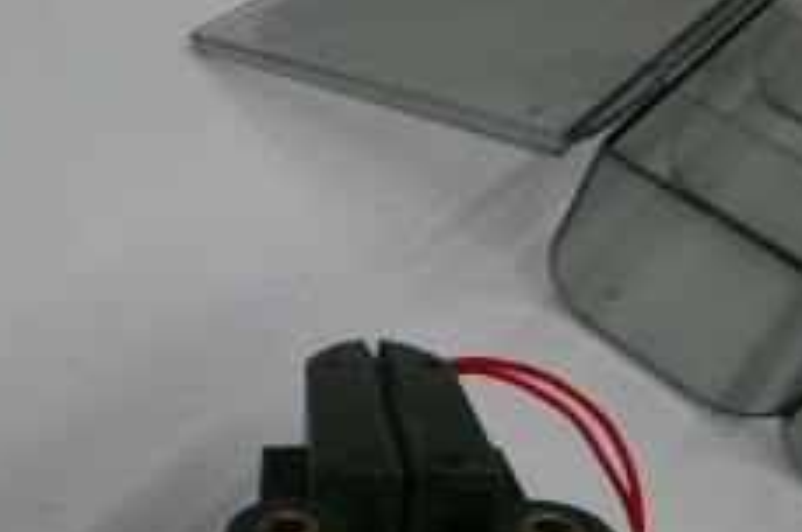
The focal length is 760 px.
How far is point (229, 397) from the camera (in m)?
0.17
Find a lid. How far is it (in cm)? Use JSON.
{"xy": [509, 33], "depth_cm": 25.0}
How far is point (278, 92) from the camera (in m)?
0.22
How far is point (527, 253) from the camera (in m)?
0.20
